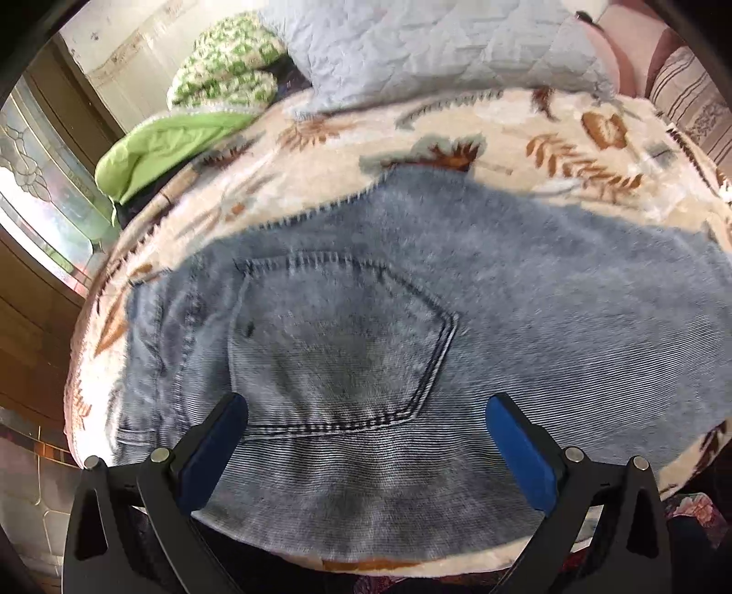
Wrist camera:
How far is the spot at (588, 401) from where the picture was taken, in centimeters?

11.0 cm

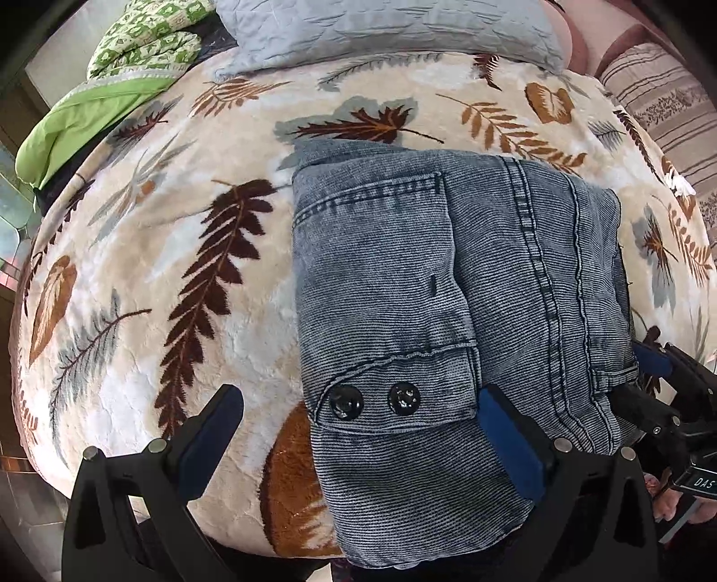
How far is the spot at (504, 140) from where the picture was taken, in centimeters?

21.6 cm

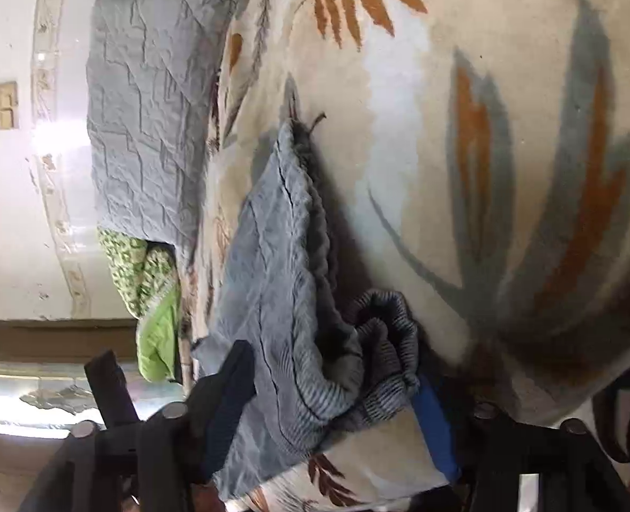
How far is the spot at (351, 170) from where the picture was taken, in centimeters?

14.1 cm

